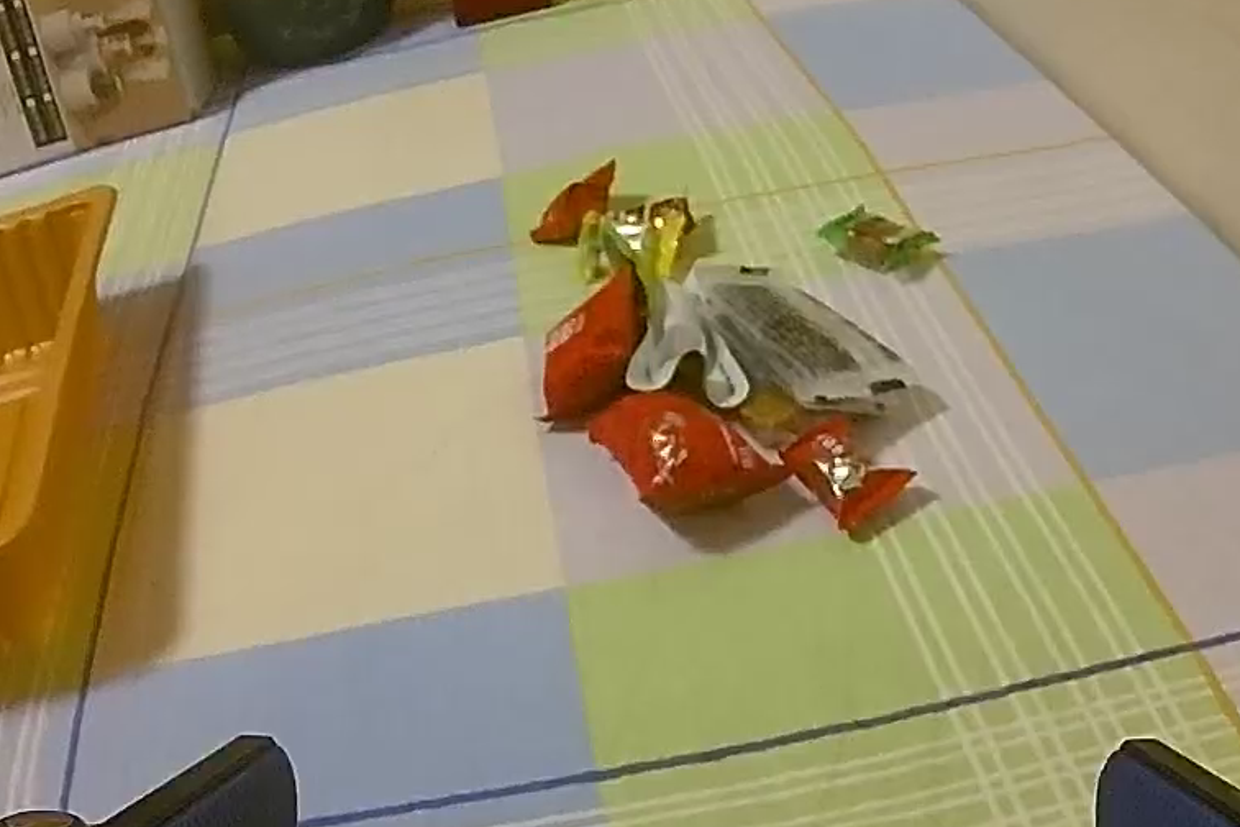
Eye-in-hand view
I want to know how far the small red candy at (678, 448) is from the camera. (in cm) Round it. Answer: 40 cm, roughly.
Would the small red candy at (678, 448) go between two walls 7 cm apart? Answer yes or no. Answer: Yes
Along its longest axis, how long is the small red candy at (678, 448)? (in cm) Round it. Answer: It's about 5 cm long.
